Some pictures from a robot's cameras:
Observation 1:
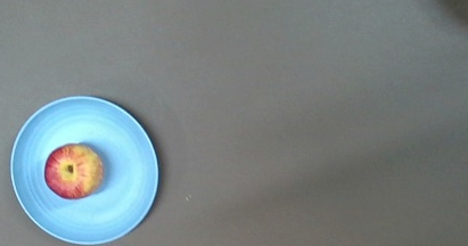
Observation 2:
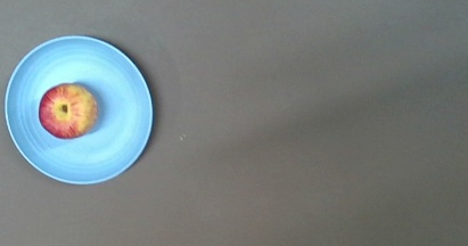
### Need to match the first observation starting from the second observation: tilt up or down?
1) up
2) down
1

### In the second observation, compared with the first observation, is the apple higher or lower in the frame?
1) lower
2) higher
2

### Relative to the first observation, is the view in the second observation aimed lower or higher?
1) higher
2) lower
2

